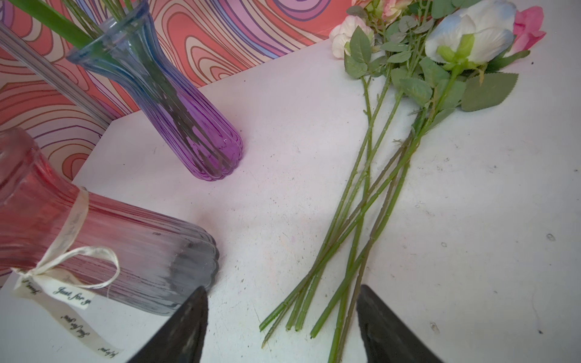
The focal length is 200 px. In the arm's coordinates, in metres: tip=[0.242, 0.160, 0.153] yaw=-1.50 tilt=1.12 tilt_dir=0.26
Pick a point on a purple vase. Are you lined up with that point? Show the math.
Purple vase: at (126, 56)
Going straight down, the gripper lands at: (328, 316)
Error right in the image ≈ -0.138 m
Error up in the image ≈ 0.205 m
Image right, in the arm's axes = (cos(yaw), sin(yaw)) = (cos(-1.50), sin(-1.50)) = (0.071, -0.997)
Image up, in the arm's axes = (-sin(yaw), cos(yaw)) = (0.997, 0.071)
Move = error right × image right + error up × image up = -0.138 × (0.071, -0.997) + 0.205 × (0.997, 0.071) = (0.195, 0.152) m
Goal = tip + move = (0.242, 0.160) + (0.195, 0.152) = (0.437, 0.312) m
Distance to move = √(0.195² + 0.152²) = 0.247 m
Lined up (within 0.02 m)? 0.247 ≥ 0.02, so no
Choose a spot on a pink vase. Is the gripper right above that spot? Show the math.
Pink vase: at (166, 251)
Going straight down, the gripper lands at: (328, 316)
Error right in the image ≈ -0.140 m
Error up in the image ≈ 0.053 m
Image right, in the arm's axes = (cos(yaw), sin(yaw)) = (cos(-1.50), sin(-1.50)) = (0.071, -0.997)
Image up, in the arm's axes = (-sin(yaw), cos(yaw)) = (0.997, 0.071)
Move = error right × image right + error up × image up = -0.140 × (0.071, -0.997) + 0.053 × (0.997, 0.071) = (0.043, 0.143) m
Goal = tip + move = (0.242, 0.160) + (0.043, 0.143) = (0.285, 0.303) m
Distance to move = √(0.043² + 0.143²) = 0.149 m
Lined up (within 0.02 m)? 0.149 ≥ 0.02, so no
